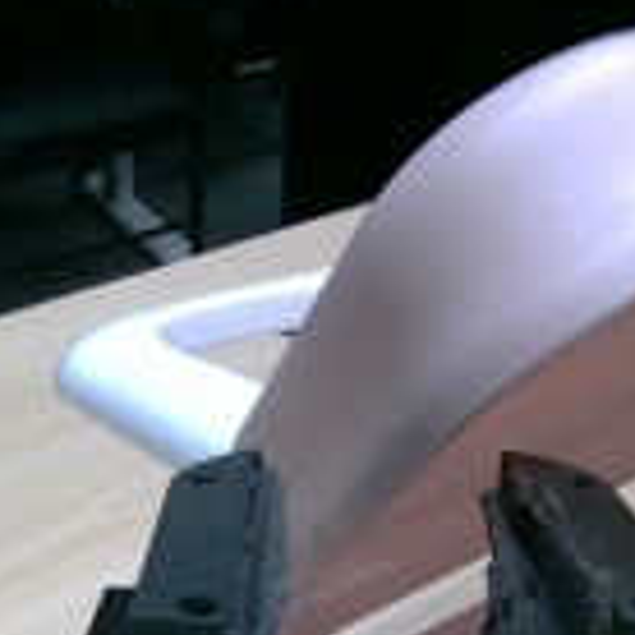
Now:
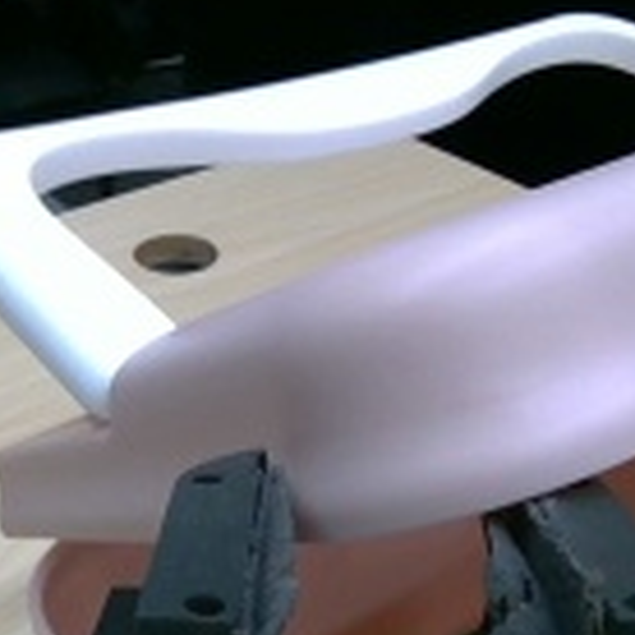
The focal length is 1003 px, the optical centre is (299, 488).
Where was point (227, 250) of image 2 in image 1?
hidden
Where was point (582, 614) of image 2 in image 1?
on the gripper
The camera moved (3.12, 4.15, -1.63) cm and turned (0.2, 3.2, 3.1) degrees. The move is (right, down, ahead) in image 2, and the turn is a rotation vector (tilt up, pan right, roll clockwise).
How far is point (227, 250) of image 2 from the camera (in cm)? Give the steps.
In image 1: hidden, so can't triangulate
Depth ≈ 59.3 cm
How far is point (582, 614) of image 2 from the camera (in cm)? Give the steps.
In image 1: it moves with the camera, so can't triangulate
Depth ≈ 8.0 cm
